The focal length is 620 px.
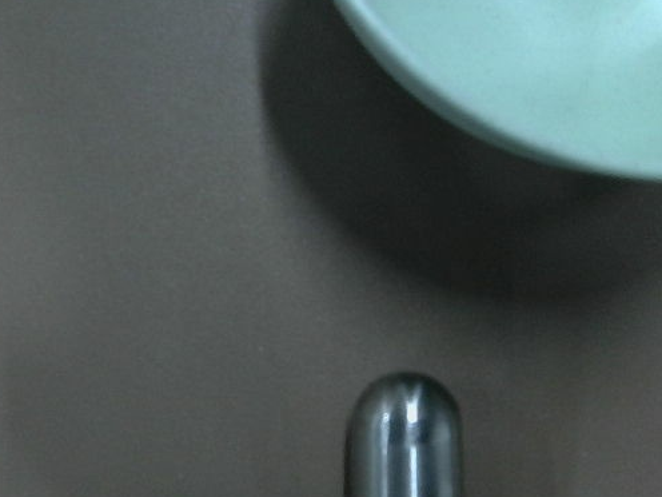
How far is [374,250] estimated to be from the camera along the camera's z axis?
15.1 centimetres

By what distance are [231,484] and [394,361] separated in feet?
0.159

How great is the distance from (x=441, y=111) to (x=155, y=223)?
0.076 meters

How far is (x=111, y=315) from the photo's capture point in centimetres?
14.9

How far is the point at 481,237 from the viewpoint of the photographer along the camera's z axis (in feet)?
0.497

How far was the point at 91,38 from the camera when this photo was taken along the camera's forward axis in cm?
15.0

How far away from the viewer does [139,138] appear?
0.150 metres

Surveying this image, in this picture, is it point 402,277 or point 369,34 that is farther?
point 402,277

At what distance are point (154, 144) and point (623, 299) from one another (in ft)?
0.399

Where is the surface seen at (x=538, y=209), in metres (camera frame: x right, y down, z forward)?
(0.052, -0.010, 0.152)

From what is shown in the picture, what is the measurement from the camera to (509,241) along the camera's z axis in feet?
0.497

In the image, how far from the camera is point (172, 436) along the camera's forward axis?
14.9cm

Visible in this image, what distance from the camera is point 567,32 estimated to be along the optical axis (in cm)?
14.6

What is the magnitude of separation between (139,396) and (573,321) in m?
0.107

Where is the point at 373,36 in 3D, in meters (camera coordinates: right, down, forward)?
(0.007, -0.033, 0.095)

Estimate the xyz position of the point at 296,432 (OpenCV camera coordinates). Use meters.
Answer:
(-0.008, 0.044, 0.149)

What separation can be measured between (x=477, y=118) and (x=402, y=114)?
0.193ft

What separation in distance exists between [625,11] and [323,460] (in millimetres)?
131

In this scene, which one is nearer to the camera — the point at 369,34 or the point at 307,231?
the point at 369,34

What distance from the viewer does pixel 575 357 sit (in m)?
0.151

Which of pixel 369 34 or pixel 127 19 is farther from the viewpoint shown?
pixel 127 19
